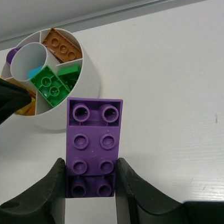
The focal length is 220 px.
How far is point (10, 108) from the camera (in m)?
0.289
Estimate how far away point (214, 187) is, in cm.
28.4
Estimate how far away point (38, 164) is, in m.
0.392
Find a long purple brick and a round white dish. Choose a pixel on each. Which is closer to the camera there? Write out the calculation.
Long purple brick: at (93, 137), depth ~ 13.2 cm
Round white dish: at (91, 78), depth ~ 32.9 cm
Comparison: 13.2 < 32.9
Closer to the camera: long purple brick
